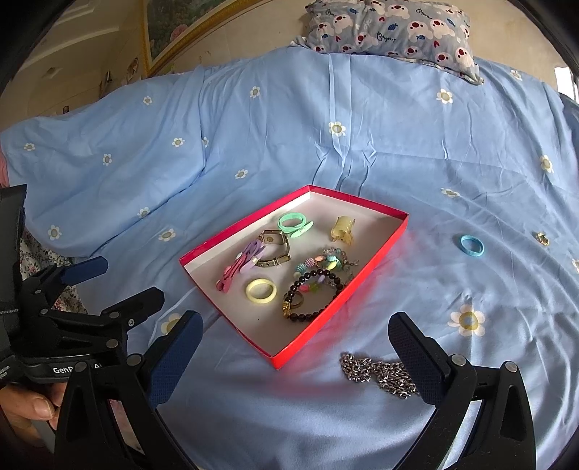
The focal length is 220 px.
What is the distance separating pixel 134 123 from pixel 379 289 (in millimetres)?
978

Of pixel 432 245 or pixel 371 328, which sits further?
pixel 432 245

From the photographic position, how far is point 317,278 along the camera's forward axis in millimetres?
265

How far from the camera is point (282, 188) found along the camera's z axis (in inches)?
21.69

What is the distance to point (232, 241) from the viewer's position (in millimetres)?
349

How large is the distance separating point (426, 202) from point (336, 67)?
0.471m

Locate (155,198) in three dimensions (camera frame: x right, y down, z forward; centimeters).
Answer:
(-47.2, -16.9, 63.4)

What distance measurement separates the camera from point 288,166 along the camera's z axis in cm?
59.7

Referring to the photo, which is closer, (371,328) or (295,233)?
(371,328)

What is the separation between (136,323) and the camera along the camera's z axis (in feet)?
0.362

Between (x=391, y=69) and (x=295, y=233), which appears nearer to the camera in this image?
(x=295, y=233)

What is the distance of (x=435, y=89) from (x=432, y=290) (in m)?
0.537

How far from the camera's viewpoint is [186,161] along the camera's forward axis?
732mm

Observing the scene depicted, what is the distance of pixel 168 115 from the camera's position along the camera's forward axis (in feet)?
2.276

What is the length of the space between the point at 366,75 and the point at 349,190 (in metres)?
0.367

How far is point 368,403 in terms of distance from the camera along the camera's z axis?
0.137 metres

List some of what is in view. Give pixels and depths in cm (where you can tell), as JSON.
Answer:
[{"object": "blue ring", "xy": [471, 246]}, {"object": "red tray", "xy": [376, 260], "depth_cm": 25.6}, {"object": "black bead bracelet", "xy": [312, 295]}, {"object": "patterned pillow", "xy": [391, 28]}, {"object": "silver chain", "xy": [378, 372]}, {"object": "yellow ring", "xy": [261, 290]}]

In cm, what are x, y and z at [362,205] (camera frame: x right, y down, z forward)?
(11.8, -7.4, 36.9)
